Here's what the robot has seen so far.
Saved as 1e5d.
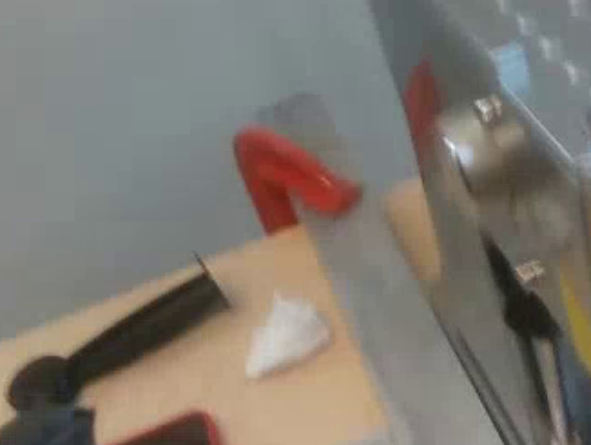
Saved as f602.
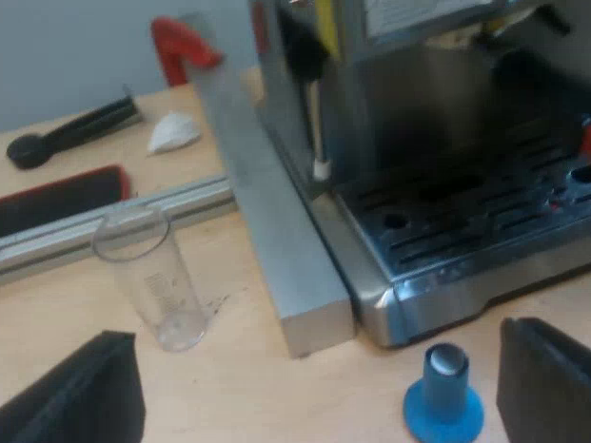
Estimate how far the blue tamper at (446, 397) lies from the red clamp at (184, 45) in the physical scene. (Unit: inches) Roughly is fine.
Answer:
20
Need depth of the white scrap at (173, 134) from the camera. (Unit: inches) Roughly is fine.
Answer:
25
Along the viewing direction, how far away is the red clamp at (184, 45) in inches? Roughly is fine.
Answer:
27
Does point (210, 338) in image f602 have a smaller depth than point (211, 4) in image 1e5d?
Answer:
yes
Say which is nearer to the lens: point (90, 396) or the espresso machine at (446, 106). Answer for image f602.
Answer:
point (90, 396)
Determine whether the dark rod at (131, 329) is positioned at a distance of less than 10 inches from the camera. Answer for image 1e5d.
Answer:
no
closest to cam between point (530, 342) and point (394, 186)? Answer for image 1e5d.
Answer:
point (530, 342)
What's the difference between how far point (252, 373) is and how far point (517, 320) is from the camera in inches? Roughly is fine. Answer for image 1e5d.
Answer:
10
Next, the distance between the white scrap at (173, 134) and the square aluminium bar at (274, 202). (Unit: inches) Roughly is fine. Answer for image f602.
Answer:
8
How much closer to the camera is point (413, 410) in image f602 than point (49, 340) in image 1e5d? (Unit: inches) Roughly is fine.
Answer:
17
